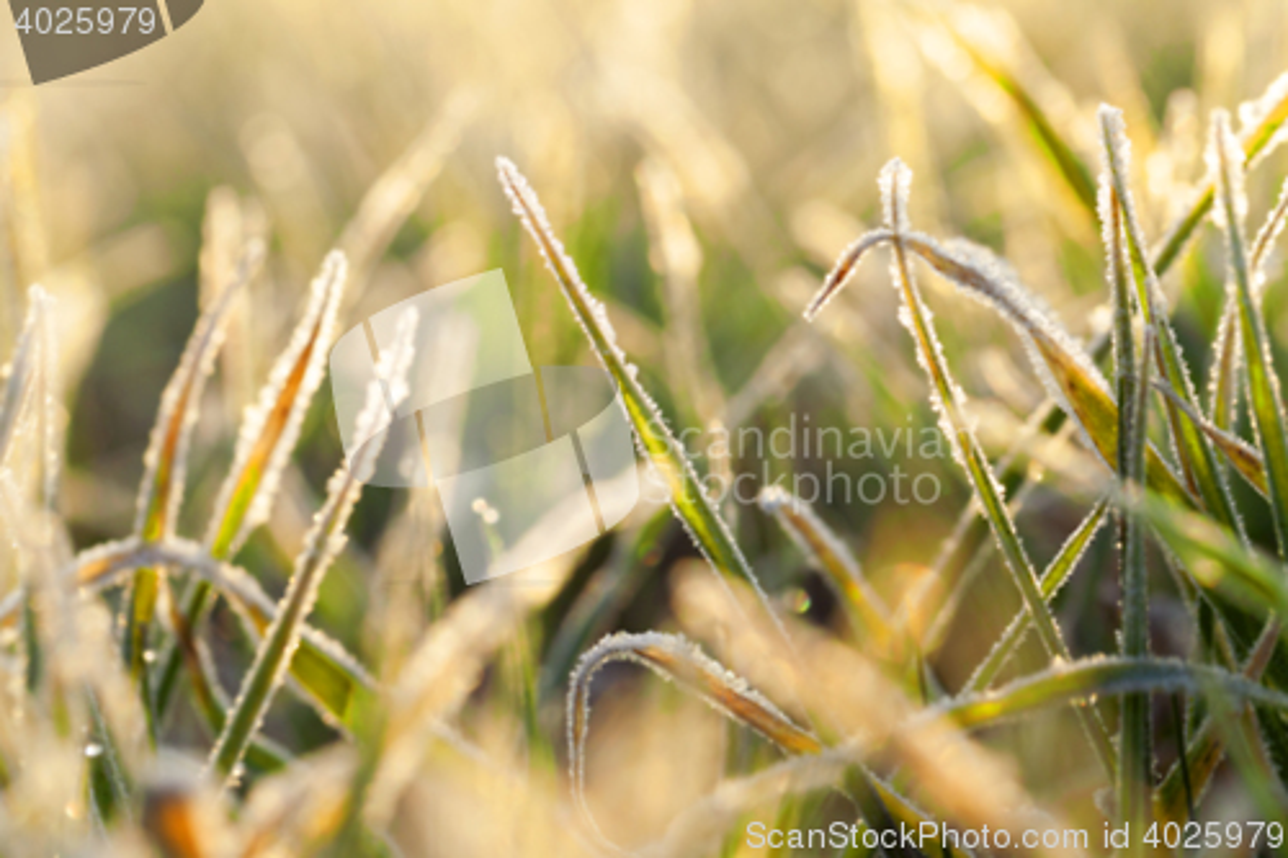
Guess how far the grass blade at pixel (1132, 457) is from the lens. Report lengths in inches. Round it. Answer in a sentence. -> From the viewpoint of this photo, the grass blade at pixel (1132, 457) is 4in away.
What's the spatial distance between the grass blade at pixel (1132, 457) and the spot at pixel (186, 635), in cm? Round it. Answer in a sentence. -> The real-world distance between the grass blade at pixel (1132, 457) and the spot at pixel (186, 635) is approximately 10cm.
